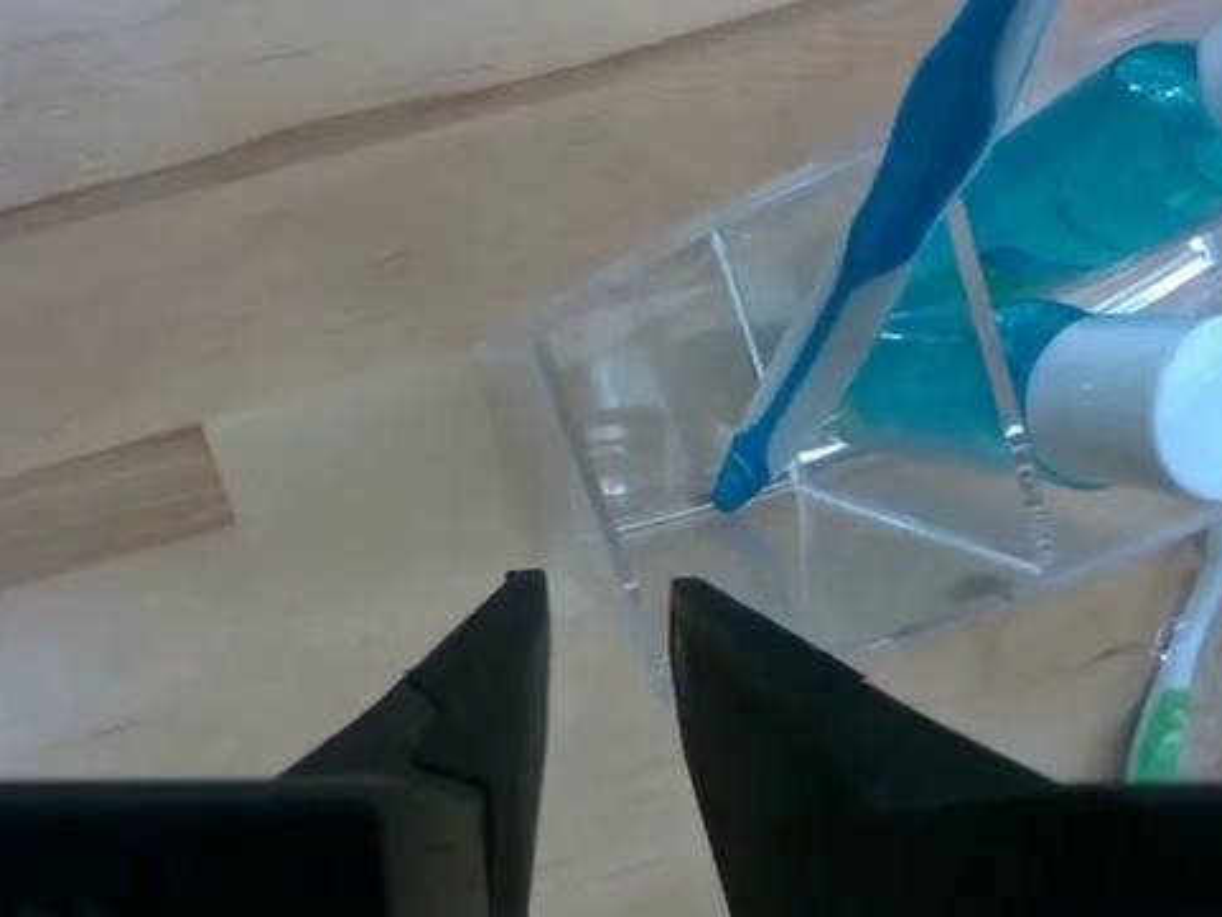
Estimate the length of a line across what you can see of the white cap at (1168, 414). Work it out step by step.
True span: about 2.2 cm
Edges: (1168, 317), (1168, 492)
Span in the image = 492 - 317 = 175 px
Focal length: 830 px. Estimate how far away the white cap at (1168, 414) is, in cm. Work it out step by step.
Depth = focal length * true span / span in the image = 830 * 2.2 / 175 = 10.4 cm
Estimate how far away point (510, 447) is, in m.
0.181
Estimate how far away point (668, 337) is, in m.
0.184
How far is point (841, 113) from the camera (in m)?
0.183
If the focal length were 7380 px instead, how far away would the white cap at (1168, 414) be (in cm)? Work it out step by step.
Depth = focal length * true span / span in the image = 7380 * 2.2 / 175 = 92.8 cm
